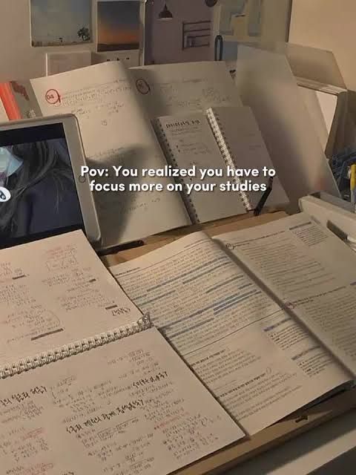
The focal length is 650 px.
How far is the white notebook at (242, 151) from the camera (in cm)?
123.0
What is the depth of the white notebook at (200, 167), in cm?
117.1
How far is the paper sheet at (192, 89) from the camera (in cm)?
125.6
